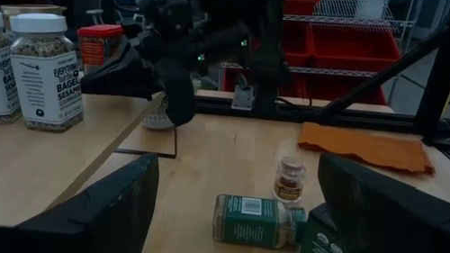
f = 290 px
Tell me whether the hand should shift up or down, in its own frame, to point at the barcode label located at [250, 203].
down
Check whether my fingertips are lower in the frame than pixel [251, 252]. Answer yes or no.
no
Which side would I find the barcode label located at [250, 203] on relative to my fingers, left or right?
right
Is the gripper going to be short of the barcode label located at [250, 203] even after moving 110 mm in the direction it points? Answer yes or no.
yes
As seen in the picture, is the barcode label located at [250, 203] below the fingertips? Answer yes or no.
yes
